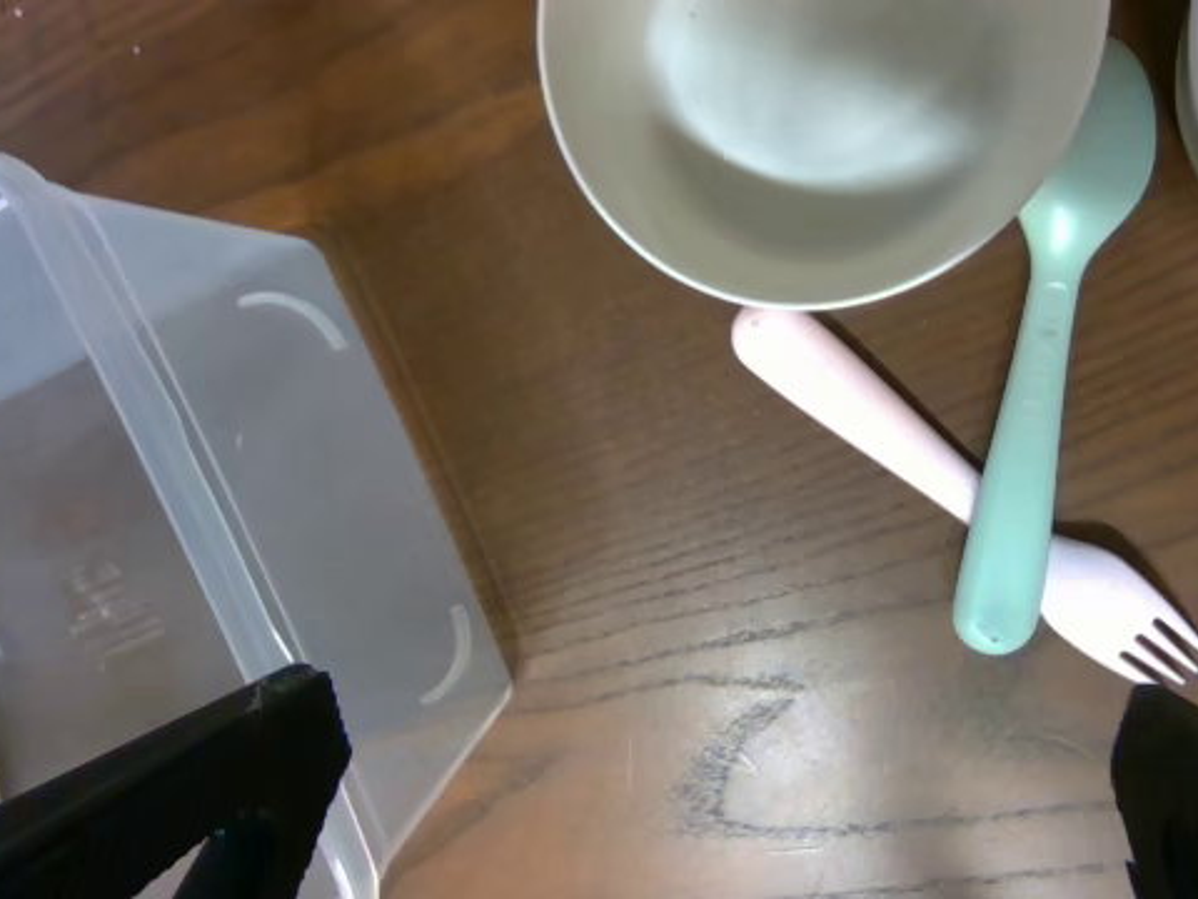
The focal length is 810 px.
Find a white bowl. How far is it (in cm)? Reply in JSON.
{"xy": [814, 141], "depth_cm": 21.6}
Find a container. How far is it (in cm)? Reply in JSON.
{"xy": [188, 538], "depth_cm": 15.0}
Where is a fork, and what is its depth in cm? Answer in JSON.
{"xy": [1109, 613], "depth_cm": 21.6}
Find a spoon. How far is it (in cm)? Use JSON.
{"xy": [1086, 198], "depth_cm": 19.9}
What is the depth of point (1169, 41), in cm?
19.6
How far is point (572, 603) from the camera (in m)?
0.253
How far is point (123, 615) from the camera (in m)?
0.289
